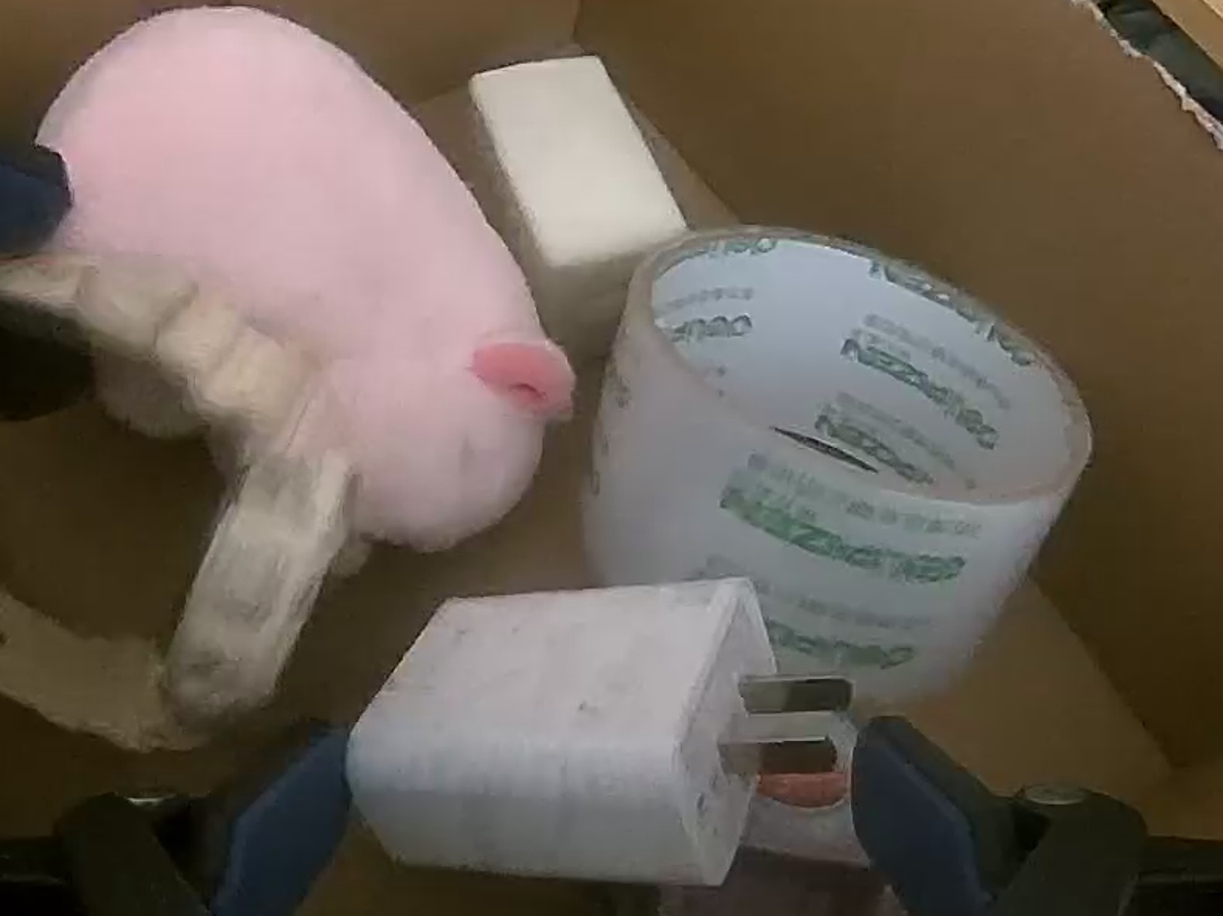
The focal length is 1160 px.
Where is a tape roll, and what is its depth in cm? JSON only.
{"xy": [868, 513], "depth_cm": 16.0}
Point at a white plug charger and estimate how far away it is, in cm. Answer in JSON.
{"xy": [602, 730], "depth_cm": 12.8}
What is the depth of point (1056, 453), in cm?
18.3
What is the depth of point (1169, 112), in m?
0.16
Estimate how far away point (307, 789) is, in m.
0.12
